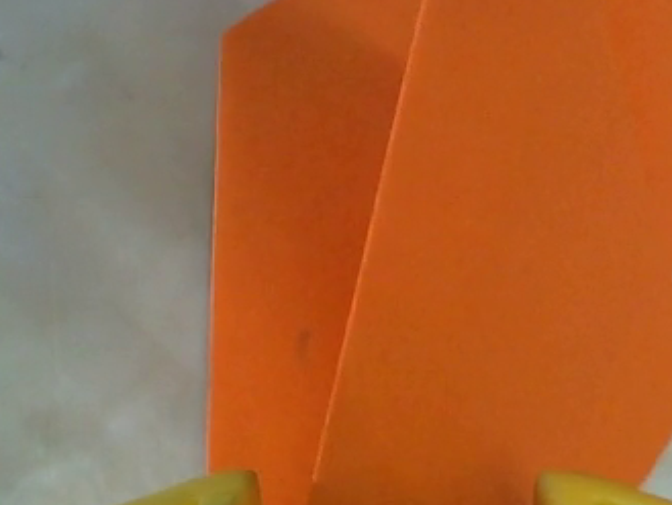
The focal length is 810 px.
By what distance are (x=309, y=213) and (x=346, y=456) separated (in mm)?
62

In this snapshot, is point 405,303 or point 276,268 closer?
point 405,303

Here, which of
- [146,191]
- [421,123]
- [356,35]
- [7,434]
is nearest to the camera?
[421,123]

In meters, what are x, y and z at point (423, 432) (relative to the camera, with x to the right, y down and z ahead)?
(0.011, 0.022, 0.098)

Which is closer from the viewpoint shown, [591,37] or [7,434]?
[591,37]

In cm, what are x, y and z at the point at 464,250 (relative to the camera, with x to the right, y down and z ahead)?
(1.5, 0.0, 9.4)

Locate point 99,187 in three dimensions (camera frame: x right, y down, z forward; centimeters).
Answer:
(-4.1, -1.2, 14.3)

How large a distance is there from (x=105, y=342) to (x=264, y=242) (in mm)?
31

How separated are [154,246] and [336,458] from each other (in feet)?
0.20

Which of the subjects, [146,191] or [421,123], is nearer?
[421,123]

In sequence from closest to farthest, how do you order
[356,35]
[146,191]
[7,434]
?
1. [7,434]
2. [146,191]
3. [356,35]

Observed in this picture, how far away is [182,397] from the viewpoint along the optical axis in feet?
0.43

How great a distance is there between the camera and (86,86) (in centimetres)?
15.1

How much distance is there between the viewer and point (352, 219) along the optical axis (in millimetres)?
147

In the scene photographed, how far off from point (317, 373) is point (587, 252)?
0.164ft

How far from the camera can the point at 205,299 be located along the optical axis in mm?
138

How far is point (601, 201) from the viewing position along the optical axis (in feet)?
0.34

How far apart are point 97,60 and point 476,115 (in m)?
0.09

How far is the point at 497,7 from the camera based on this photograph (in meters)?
0.09

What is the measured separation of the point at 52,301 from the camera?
0.436ft

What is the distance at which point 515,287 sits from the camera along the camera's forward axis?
10.0 cm

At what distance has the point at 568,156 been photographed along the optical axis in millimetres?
99

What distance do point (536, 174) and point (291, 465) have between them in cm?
6.1
